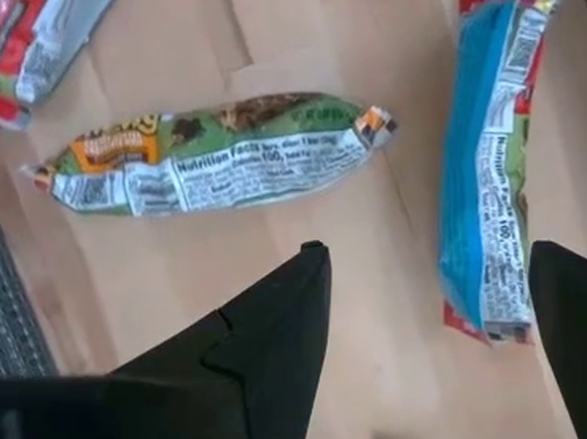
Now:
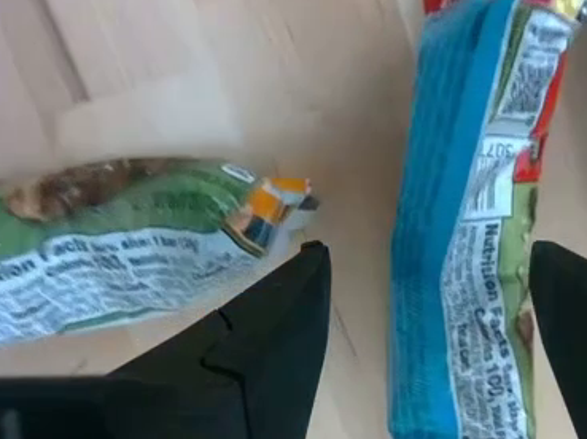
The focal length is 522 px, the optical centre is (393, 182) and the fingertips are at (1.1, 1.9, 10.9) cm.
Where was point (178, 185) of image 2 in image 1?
[323, 104]
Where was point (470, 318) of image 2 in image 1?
[489, 190]
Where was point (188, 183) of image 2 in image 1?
[330, 103]
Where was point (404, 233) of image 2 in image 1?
[451, 138]
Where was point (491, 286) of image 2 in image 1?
[501, 175]
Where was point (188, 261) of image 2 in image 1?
[325, 151]
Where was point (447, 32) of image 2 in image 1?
[477, 21]
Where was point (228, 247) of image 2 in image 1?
[353, 139]
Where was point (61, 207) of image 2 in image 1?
[247, 121]
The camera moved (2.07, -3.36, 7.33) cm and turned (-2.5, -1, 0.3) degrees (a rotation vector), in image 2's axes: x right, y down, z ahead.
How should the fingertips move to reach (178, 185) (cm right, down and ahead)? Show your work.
Same point in image 1: (323, 104)
Lens distortion: small
Corrected for the turn = (323, 104) rotated by (2.5, 1, -0.3) degrees = (331, 81)
Parallax in x = 331 - 178 = 153 px
Pixels from centre = 331 - 393 = -62 px
Depth = (focal length × move right - pixels from centre × move ahead) / parallax = (522 × 2.07 - (-62) × 7.33) / 153 = (1080.54 - (-454.46)) / 153 = 1535 / 153 = 10.0 cm
Right of the camera = (x - centre x) × depth / focal length = (178 - 393) × 10.0 / 522 = -4.1 cm
Down from the camera = (y - centre y) × depth / focal length = (185 - 182) × 10.0 / 522 = 0.1 cm
Offset = (right, down, depth) - fingertips = (-4.1, 0.1, 10.0) - (1.1, 1.9, 10.9) = (-5.2, -1.8, -0.9) cm
Would the fingertips close on that exact spot? no
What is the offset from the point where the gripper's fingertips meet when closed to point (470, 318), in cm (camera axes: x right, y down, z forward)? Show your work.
Same point in image 1: (489, 190)
Lens distortion: small
Corrected for the turn = (489, 190) rotated by (2.5, 1, -0.3) degrees = (498, 167)
Parallax in y = 167 - 318 = -151 px
Pixels from centre = 167 - 182 = -15 px
Depth = (focal length × move down - pixels from centre × move ahead) / parallax = (522 × (-3.36) - (-15) × 7.33) / (-151) = (-1753.92 - (-109.95)) / (-151) = -1643.97 / (-151) = 10.9 cm
Right of the camera = (x - centre x) × depth / focal length = (470 - 393) × 10.9 / 522 = 1.6 cm
Down from the camera = (y - centre y) × depth / focal length = (318 - 182) × 10.9 / 522 = 2.8 cm
Offset = (right, down, depth) - fingertips = (1.6, 2.8, 10.9) - (1.1, 1.9, 10.9) = (0.5, 0.9, 0.0) cm
Would the fingertips close on that exact spot? yes
